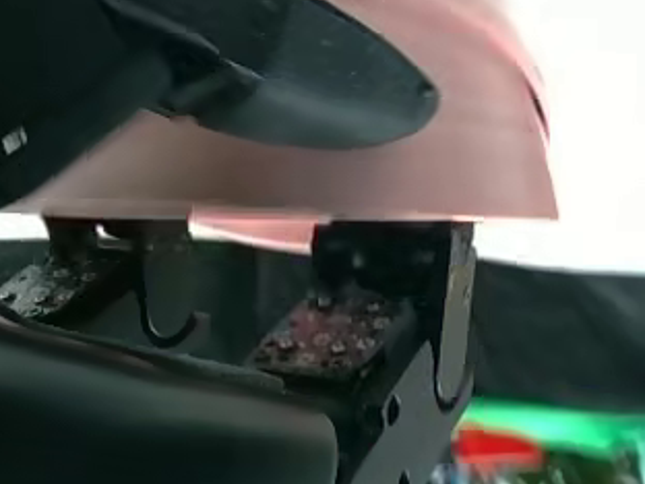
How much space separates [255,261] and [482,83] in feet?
2.196

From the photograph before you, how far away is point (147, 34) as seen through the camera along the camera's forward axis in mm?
83

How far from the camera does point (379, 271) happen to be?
136mm

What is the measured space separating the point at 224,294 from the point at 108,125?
72.8 centimetres

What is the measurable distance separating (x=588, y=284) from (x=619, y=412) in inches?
5.78

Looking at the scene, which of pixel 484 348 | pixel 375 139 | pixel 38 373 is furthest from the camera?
pixel 484 348

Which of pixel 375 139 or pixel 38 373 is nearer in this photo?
pixel 38 373

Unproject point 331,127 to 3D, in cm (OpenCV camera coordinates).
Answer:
(0.1, -1.5, 10.8)

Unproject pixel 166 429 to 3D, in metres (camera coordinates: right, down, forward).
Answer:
(-0.013, 0.016, 0.072)

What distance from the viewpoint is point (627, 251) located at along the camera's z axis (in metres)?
0.583

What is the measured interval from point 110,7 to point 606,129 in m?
0.314

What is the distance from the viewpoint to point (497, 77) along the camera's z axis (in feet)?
0.472

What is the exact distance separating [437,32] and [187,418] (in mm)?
88

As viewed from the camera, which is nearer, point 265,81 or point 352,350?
point 265,81

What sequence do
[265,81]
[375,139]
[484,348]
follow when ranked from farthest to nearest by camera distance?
[484,348] → [375,139] → [265,81]

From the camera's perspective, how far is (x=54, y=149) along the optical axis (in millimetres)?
80

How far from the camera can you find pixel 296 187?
0.115 m

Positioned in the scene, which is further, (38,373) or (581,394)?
(581,394)

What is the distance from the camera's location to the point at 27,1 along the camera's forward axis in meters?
0.075

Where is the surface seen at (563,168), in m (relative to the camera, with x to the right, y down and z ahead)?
(0.122, -0.037, 0.407)

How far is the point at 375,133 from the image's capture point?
0.377 feet

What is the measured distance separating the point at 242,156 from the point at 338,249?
0.100 feet

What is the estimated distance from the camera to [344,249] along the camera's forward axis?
0.138 metres
